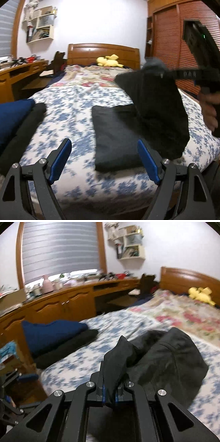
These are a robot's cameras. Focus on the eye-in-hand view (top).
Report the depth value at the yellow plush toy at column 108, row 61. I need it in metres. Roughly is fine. 1.63 m
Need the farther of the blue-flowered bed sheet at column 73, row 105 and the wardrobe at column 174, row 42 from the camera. The wardrobe
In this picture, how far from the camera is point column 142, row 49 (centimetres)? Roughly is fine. 185 cm
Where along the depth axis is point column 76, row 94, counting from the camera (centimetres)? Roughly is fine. 60 cm
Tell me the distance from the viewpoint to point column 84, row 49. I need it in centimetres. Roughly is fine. 163 cm
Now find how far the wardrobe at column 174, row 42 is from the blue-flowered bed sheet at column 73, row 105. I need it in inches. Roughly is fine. 58 in
